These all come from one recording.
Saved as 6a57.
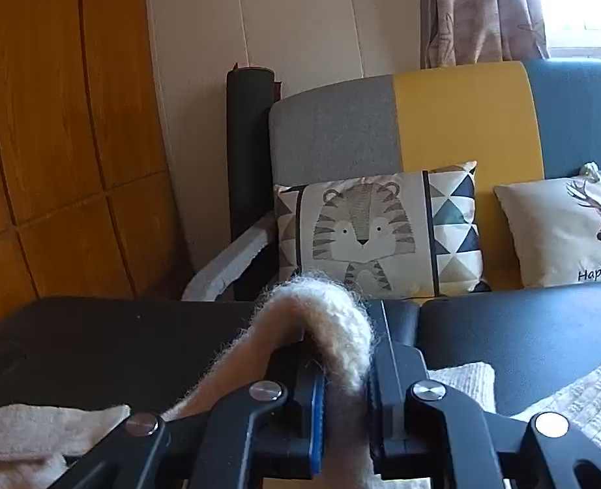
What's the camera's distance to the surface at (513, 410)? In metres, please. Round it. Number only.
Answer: 0.31
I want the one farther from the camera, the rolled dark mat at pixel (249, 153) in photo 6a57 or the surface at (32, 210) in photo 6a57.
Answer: rolled dark mat at pixel (249, 153) in photo 6a57
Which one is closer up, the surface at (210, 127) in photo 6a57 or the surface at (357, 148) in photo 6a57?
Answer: surface at (357, 148) in photo 6a57
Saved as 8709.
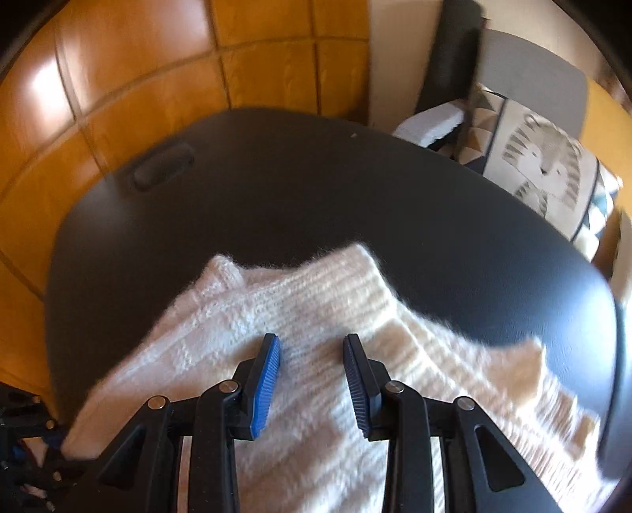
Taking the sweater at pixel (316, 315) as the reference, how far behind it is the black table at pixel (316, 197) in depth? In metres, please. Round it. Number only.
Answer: 0.09
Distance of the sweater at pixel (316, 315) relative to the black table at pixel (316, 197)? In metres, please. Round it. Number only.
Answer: 0.12
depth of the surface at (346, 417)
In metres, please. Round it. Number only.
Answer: 0.10
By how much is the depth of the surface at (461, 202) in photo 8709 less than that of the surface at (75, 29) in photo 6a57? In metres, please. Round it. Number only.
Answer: 0.76
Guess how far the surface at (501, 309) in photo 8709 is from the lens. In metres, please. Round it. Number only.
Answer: 0.13
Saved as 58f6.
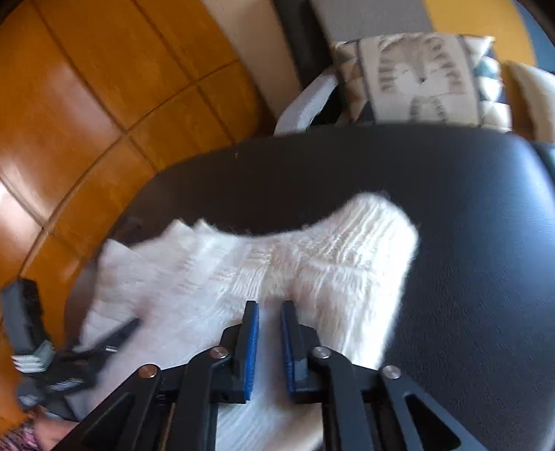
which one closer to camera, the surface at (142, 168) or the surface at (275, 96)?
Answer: surface at (142, 168)
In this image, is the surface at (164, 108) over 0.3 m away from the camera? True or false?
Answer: true
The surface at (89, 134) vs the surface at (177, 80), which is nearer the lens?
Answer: surface at (89, 134)
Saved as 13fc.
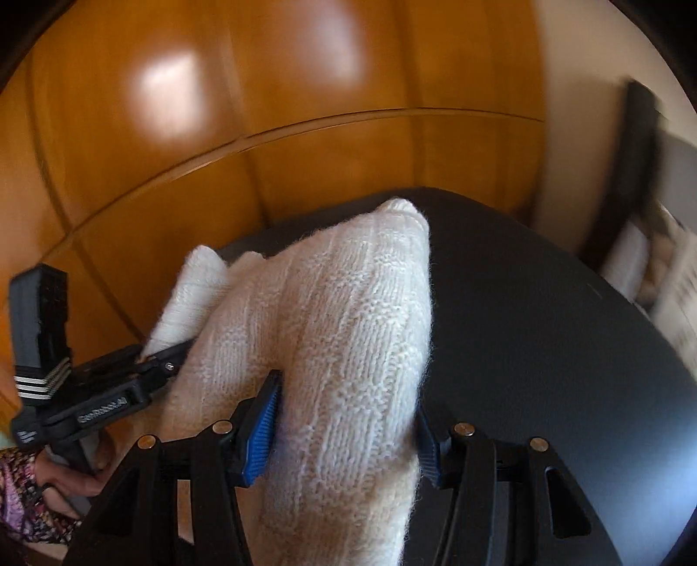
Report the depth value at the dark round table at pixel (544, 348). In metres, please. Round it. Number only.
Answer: 0.22
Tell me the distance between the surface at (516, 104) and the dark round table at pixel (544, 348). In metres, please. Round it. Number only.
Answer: 0.84
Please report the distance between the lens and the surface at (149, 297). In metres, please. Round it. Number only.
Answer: 0.46
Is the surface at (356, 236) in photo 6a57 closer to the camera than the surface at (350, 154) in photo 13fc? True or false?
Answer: false
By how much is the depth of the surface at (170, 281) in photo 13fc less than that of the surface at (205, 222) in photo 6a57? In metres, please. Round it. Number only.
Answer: 1.05
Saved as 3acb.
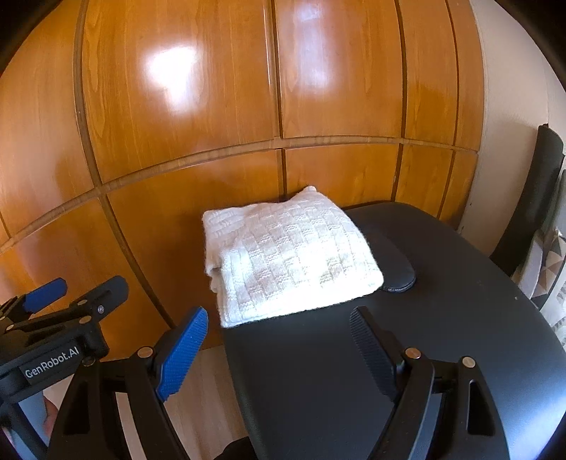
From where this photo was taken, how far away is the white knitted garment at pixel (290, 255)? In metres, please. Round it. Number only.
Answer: 0.33
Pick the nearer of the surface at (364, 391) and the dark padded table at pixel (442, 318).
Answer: surface at (364, 391)
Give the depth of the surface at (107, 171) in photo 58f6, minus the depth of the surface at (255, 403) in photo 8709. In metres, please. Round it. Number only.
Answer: 0.49
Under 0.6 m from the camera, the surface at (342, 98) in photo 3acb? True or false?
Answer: true
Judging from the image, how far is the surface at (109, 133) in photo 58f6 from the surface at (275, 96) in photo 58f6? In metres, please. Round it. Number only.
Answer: 0.88
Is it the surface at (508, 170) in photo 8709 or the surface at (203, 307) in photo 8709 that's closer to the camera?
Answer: surface at (203, 307) in photo 8709
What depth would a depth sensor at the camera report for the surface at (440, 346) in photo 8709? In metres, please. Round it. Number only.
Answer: 0.12
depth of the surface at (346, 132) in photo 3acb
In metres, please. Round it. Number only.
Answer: 0.48
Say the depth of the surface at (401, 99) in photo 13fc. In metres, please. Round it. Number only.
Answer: 0.46
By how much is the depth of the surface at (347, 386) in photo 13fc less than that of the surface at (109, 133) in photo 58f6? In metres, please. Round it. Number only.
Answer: 0.45
